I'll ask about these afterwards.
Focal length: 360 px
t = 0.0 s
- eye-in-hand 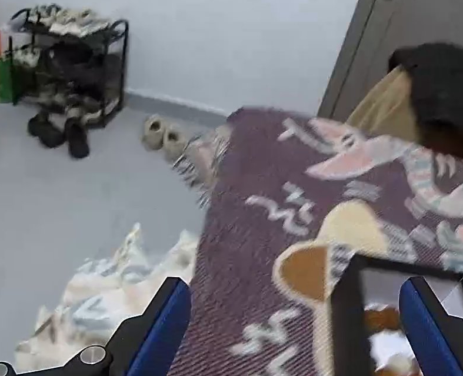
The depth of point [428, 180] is 441 mm.
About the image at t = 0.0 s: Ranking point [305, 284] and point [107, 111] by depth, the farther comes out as point [107, 111].
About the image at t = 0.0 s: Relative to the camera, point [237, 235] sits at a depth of 304 mm.
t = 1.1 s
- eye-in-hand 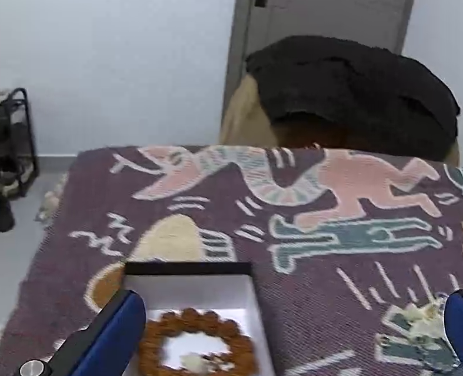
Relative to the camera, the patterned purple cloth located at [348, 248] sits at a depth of 390 mm.
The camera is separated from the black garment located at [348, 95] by 686 mm.
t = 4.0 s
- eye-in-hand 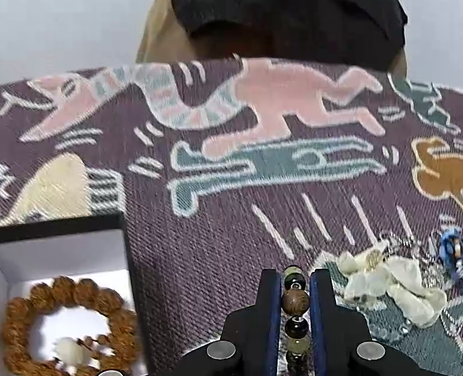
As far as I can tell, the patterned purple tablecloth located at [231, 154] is 352 mm from the camera.
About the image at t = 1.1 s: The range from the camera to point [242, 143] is 700 mm.
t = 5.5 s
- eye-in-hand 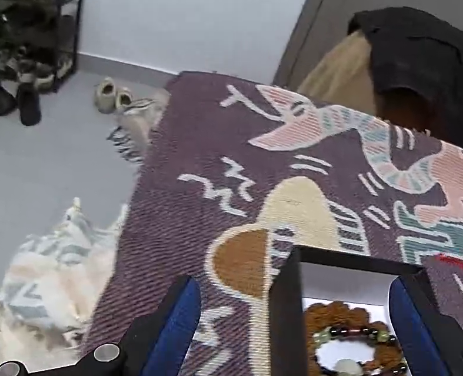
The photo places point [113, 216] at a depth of 1195 mm.
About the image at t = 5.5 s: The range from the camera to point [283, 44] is 1589 mm.
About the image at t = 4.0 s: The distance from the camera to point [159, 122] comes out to 383 mm.
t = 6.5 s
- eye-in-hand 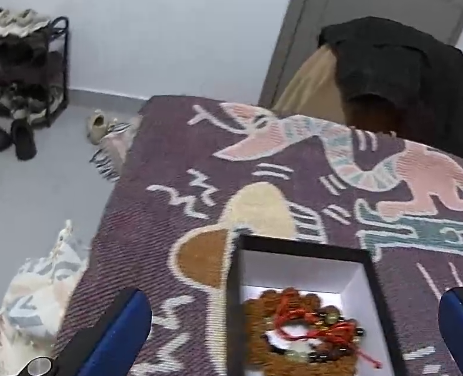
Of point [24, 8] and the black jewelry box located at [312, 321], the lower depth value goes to the black jewelry box located at [312, 321].
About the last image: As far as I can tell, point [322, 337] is 231 mm from the camera.
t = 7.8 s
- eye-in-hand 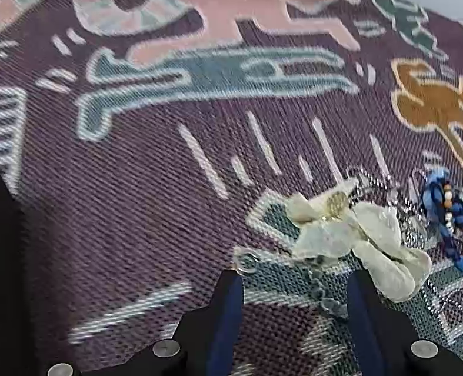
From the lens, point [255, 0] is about 335 mm away.
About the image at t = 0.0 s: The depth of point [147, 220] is 1330 mm.
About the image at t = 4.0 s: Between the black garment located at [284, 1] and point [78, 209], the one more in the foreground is point [78, 209].
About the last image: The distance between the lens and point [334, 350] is 160 mm.
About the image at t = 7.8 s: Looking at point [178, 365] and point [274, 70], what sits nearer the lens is point [178, 365].
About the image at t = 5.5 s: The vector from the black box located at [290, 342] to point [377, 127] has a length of 335 mm.
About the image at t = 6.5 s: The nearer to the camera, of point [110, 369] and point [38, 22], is point [110, 369].
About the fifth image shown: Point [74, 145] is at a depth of 1555 mm.
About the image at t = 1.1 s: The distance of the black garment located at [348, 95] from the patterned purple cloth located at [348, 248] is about 405 mm.
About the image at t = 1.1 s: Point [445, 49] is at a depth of 1294 mm.
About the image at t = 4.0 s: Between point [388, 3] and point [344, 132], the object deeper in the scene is point [388, 3].
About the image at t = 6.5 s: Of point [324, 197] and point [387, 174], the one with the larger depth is point [387, 174].
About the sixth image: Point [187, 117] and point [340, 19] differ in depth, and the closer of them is point [187, 117].
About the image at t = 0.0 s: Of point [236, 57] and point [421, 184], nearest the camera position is point [421, 184].
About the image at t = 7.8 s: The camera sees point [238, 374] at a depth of 149 mm.
